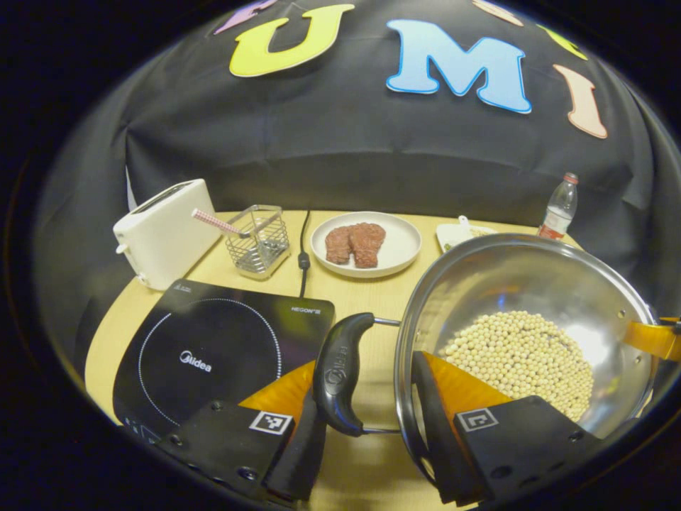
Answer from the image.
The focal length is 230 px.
The black induction cooktop at (214, 355) and the steel pot at (555, 284): which one is nearer to the camera?
steel pot
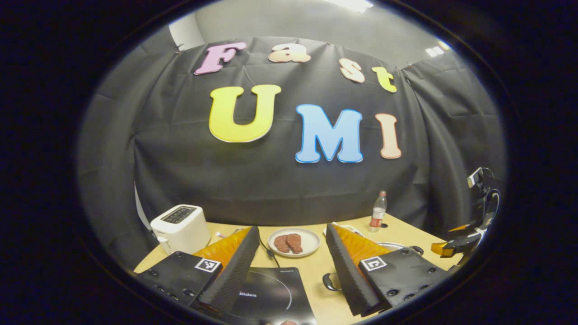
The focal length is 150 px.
Point (207, 198) and point (337, 206): which one is nearer to the camera?
point (207, 198)
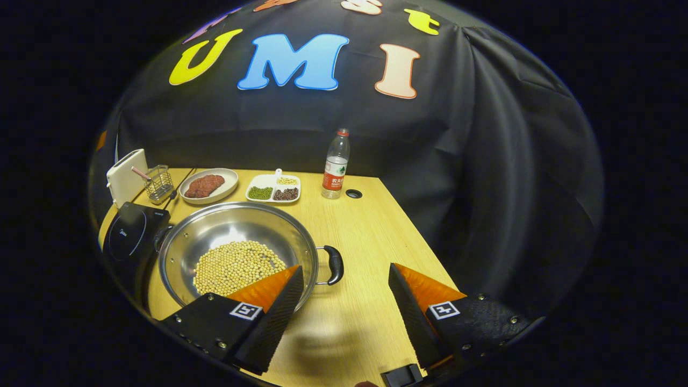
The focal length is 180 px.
The bottle at (335, 164) and the wooden table at (371, 236): which one is nearer to the camera?
wooden table
